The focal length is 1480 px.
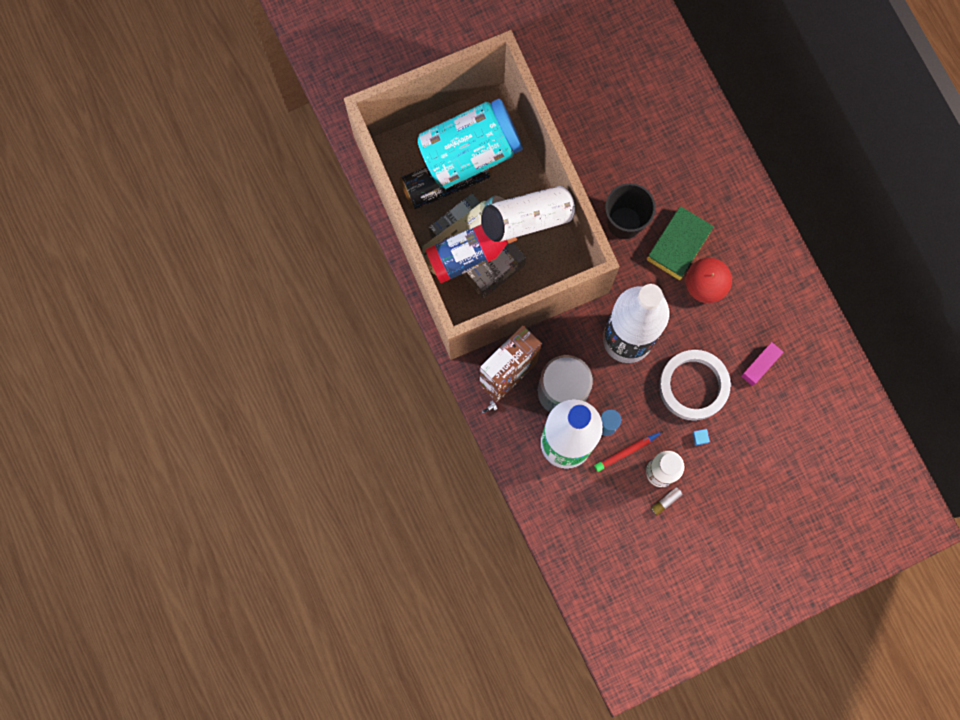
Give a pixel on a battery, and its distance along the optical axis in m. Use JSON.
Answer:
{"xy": [666, 501], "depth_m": 2.160}

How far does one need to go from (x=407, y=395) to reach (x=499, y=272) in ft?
2.948

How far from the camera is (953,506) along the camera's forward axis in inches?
105.20

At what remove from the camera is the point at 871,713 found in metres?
2.926

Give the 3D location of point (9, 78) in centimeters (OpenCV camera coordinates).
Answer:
(-100.5, -60.1, 315.0)

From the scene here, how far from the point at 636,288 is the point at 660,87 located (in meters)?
0.417

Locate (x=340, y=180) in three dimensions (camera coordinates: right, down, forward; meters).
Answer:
(-0.294, -0.379, 3.112)

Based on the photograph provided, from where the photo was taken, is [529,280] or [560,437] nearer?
[560,437]

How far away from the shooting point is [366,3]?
2307 millimetres

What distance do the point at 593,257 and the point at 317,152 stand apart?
1.134 m

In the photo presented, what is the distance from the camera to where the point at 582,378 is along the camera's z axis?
2.094m

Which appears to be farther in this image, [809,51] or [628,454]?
[809,51]

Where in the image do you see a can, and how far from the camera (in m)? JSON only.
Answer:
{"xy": [527, 213], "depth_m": 2.040}

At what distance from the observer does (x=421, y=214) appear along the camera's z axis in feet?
7.367

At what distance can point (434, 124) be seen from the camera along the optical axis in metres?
2.270

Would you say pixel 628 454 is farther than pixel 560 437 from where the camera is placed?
Yes

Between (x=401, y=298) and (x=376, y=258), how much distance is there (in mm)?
101

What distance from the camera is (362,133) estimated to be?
209.3 centimetres

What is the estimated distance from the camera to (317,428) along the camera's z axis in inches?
119.00
